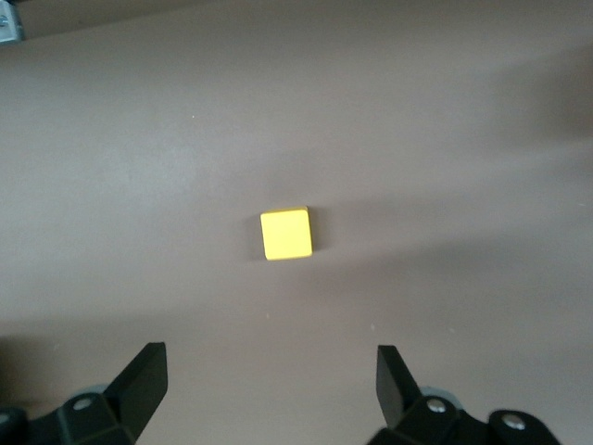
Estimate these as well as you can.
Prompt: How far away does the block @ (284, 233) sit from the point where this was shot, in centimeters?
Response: 37.4 centimeters

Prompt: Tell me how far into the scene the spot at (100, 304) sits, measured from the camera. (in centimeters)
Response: 44.7 centimeters

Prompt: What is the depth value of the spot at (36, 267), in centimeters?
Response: 44.3 centimeters

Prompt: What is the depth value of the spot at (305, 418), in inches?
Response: 17.9 inches

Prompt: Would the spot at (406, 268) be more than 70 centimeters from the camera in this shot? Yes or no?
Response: no

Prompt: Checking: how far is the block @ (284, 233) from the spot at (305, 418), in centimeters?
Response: 25.3 centimeters

